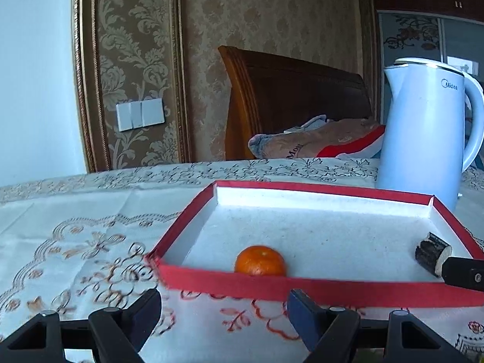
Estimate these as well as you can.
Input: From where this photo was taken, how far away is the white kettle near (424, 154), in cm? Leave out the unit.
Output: 33.6
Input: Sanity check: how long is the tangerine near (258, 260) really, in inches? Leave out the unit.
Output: 1.6
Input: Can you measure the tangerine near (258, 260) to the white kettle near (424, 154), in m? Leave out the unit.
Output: 0.309
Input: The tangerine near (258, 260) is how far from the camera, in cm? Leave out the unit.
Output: 23.0
